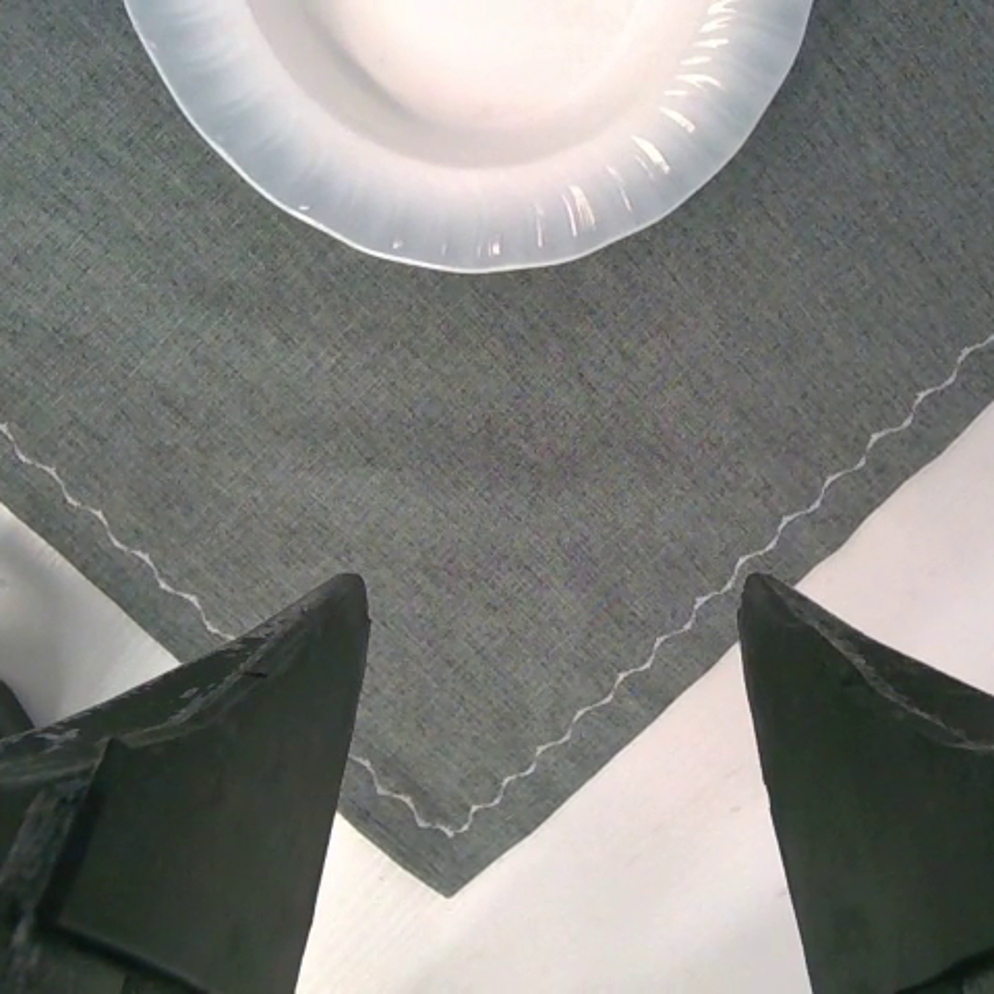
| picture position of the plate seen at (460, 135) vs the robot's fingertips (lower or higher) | higher |
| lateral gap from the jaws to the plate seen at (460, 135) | 30 mm left |
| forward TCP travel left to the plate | 180 mm |
